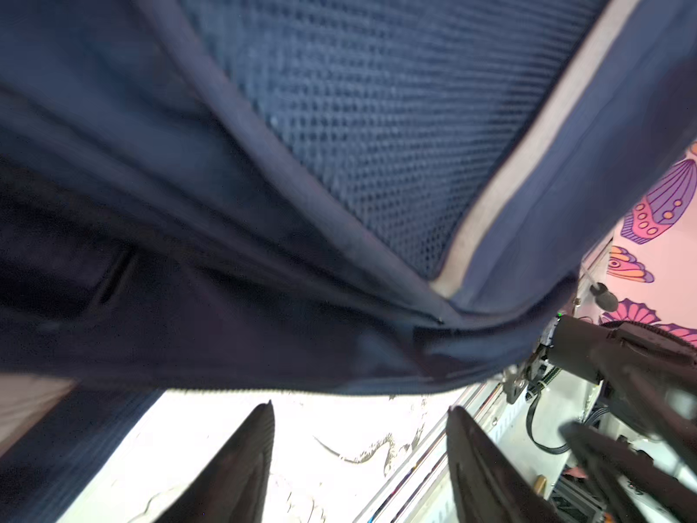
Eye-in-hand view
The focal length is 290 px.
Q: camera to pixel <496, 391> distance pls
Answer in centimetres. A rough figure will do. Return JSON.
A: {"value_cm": 33}
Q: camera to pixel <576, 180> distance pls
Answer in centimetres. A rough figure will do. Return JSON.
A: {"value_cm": 9}
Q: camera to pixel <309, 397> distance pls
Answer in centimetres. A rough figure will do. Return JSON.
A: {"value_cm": 16}
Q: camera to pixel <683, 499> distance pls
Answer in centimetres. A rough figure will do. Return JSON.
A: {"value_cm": 10}
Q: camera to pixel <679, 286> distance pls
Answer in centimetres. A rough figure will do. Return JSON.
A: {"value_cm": 49}
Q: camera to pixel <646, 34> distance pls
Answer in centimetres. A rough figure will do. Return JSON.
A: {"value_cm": 8}
